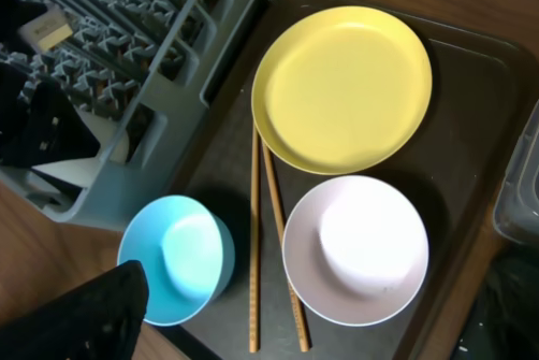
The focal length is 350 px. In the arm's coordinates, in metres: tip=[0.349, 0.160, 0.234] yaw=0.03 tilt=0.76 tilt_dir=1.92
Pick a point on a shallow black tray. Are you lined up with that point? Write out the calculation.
Shallow black tray: at (445, 170)
Going straight down, the gripper lands at: (386, 275)
Gap right in the image ≈ 0.059 m
Gap up in the image ≈ 0.093 m
Image right, in the arm's axes = (cos(yaw), sin(yaw)) = (cos(0.03), sin(0.03)) = (1.000, 0.030)
Image up, in the arm's axes = (-sin(yaw), cos(yaw)) = (-0.030, 1.000)
Move = gap right * image right + gap up * image up = 0.059 * (1.000, 0.030) + 0.093 * (-0.030, 1.000) = (0.056, 0.095) m
New position = tip + move = (0.349, 0.160) + (0.056, 0.095) = (0.405, 0.255) m
Length of the move = sqrt(0.056^2 + 0.095^2) = 0.110 m
Lined up (within 0.02 m)? 0.110 >= 0.02, so no
